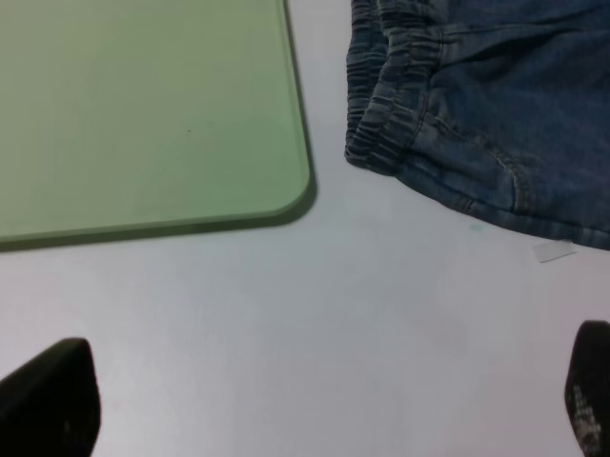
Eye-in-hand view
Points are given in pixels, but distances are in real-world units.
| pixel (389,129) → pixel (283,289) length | 0.133 metres |
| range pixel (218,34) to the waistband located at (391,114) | 0.135 metres |
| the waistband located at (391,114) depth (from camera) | 0.393 metres |
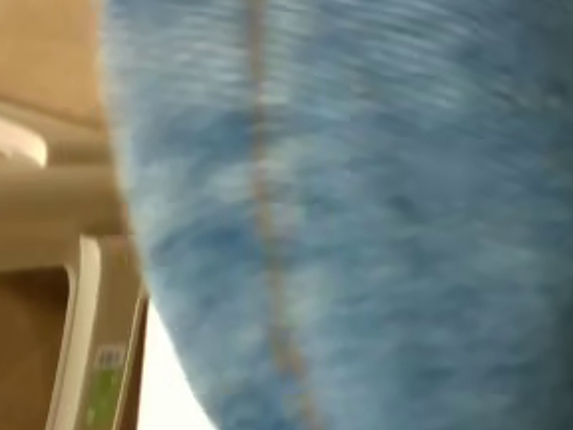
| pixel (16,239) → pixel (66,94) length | 0.110 metres |
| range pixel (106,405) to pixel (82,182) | 0.154 metres |
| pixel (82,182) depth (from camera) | 0.756 metres |
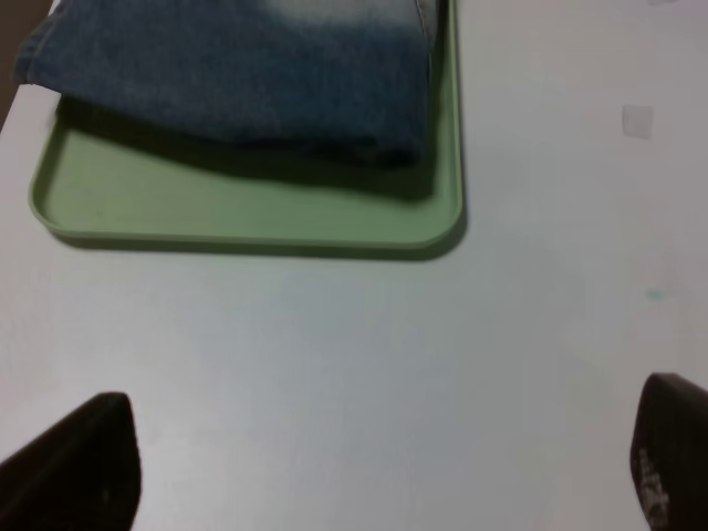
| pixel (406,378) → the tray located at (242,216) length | 0.122 metres |
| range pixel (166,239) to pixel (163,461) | 0.111 metres |
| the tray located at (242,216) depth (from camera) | 0.358 metres |
